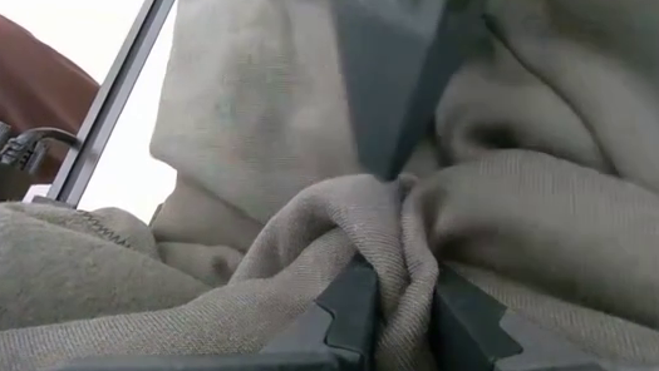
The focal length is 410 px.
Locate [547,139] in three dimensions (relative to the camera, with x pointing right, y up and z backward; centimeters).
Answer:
(5.6, 1.2, -10.0)

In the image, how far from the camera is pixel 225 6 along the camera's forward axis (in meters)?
0.175

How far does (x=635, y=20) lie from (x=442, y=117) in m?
0.055

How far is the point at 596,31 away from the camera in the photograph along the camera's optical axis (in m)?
0.107

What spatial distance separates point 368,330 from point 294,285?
38mm

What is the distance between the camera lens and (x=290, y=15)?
0.516 feet

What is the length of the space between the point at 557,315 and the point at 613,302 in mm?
13

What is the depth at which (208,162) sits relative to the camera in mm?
155

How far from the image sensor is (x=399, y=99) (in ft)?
0.276

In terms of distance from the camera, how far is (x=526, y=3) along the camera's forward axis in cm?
11.5

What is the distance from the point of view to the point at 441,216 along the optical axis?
96 millimetres

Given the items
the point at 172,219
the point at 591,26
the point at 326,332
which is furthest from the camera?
the point at 172,219

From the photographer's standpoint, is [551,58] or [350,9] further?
[551,58]

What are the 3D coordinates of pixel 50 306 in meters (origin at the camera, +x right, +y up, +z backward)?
(-0.067, -0.029, -0.101)

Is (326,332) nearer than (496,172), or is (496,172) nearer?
(326,332)

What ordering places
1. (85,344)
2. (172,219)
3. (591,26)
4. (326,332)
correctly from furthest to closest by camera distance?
(172,219) → (591,26) → (85,344) → (326,332)

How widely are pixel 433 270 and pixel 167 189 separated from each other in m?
0.158

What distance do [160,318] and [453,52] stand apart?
84 mm

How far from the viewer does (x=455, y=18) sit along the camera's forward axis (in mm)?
73

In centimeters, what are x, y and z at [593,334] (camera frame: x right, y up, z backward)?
(5.1, -2.9, -7.3)

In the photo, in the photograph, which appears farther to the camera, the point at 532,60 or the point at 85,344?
the point at 532,60

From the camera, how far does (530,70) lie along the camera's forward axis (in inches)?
4.38

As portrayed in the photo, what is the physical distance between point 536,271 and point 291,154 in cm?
8.7
